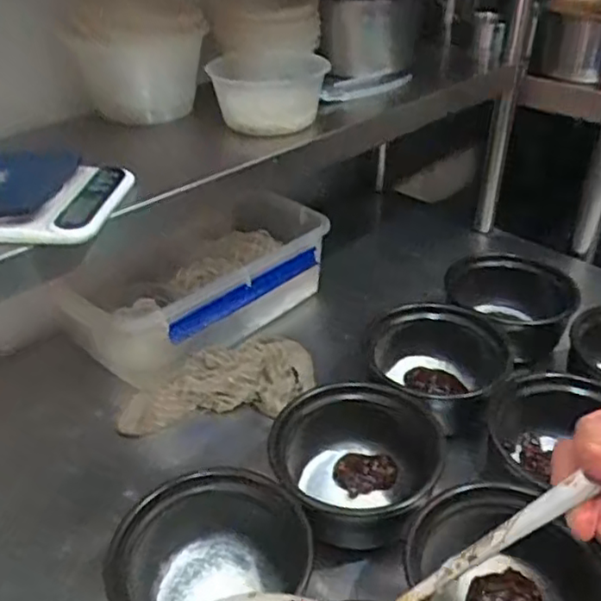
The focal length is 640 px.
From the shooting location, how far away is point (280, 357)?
0.856 m

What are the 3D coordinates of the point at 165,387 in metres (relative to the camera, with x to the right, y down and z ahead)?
(-0.171, 0.110, 0.801)

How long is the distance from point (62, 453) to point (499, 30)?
97.8 cm

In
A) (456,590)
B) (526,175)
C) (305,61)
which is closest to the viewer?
(456,590)

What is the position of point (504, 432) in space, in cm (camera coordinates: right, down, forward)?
(25.2, 16.3, 78.5)

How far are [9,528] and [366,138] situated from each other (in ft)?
2.237

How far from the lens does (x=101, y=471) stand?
0.714 m

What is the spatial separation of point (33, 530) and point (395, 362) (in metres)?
0.471

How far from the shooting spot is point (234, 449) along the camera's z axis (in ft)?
2.461

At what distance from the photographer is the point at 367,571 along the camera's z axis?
618 mm

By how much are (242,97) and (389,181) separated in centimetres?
63.2

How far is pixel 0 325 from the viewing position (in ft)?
2.755

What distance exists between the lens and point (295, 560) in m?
0.613

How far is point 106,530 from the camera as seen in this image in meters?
0.652

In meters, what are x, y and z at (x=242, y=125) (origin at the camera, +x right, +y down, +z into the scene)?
(-0.069, -0.208, 0.756)

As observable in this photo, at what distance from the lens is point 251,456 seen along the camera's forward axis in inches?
29.42

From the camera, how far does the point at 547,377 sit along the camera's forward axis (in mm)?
697

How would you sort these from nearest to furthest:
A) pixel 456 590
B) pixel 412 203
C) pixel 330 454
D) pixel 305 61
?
pixel 456 590
pixel 330 454
pixel 305 61
pixel 412 203

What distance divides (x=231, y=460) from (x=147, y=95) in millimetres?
469

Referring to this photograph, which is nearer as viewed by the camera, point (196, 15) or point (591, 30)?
point (196, 15)

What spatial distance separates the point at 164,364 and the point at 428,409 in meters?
0.352

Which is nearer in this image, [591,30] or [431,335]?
[431,335]

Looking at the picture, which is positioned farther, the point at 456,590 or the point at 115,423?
the point at 115,423
